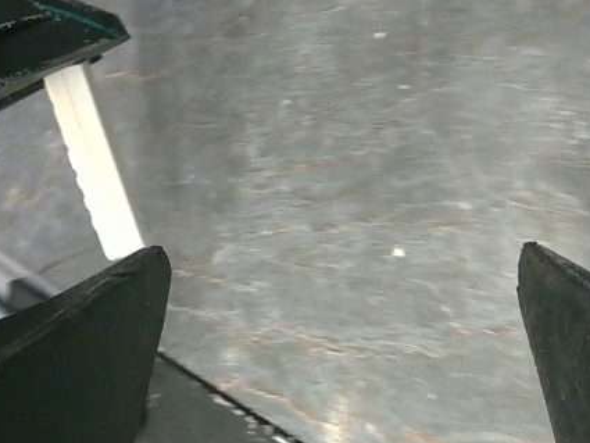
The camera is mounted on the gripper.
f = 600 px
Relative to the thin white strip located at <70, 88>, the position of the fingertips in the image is lower.
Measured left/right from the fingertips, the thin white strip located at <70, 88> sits 5.1 in to the left.
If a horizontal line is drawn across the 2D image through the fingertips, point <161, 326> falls below it.
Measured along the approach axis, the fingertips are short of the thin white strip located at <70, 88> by 5.4 in.
